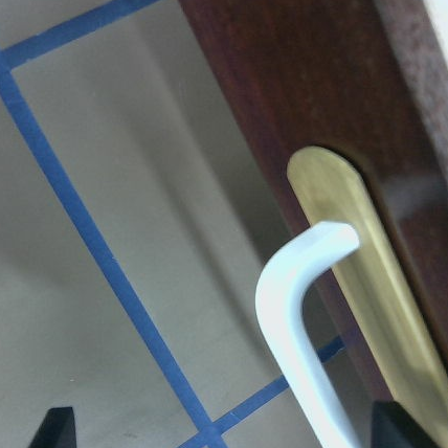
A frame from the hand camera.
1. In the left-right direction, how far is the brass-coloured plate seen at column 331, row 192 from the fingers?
right: 3.1 cm
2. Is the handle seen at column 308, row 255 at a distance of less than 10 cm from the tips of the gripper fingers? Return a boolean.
true
